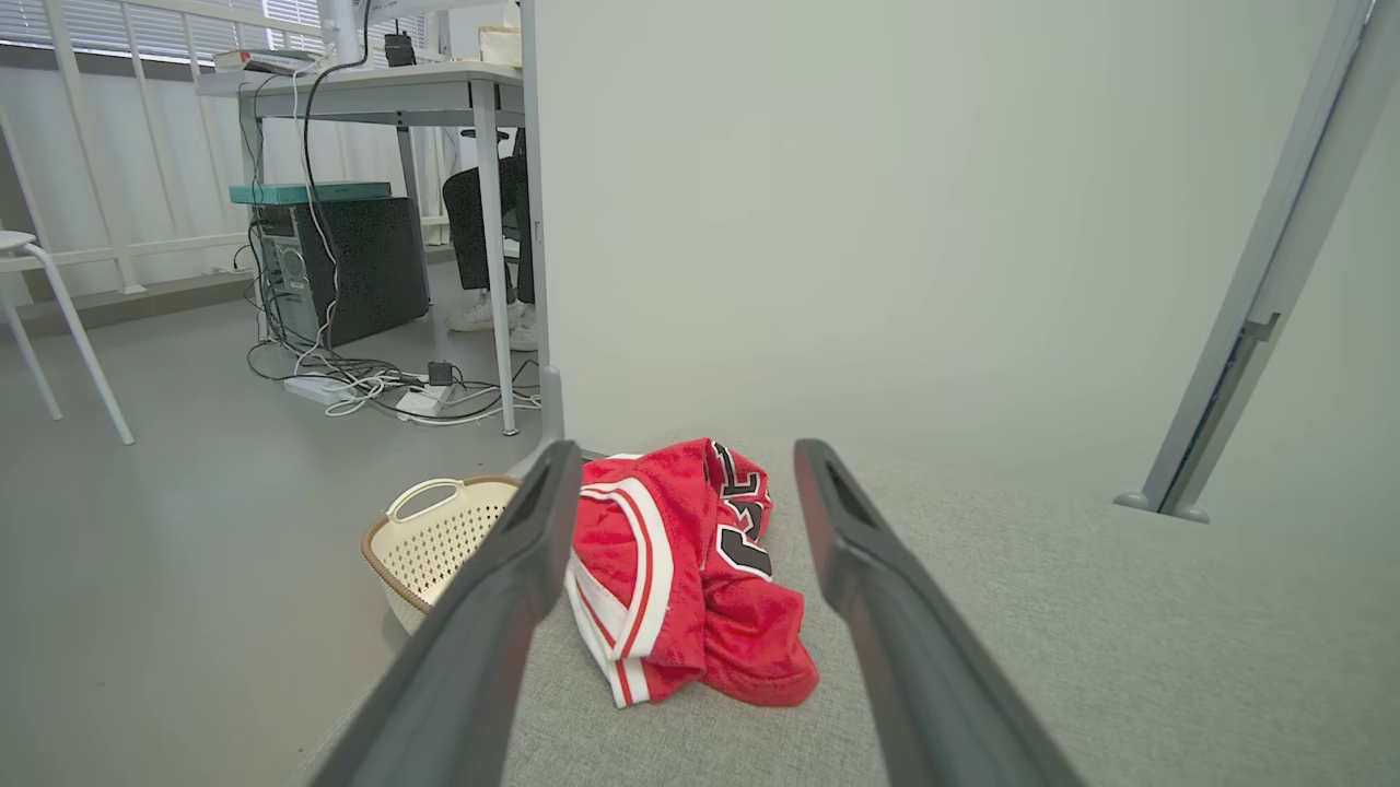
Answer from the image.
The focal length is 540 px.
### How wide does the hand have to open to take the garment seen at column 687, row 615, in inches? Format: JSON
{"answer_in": 4.1}

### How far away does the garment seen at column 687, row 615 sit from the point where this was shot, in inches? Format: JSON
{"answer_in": 10.2}

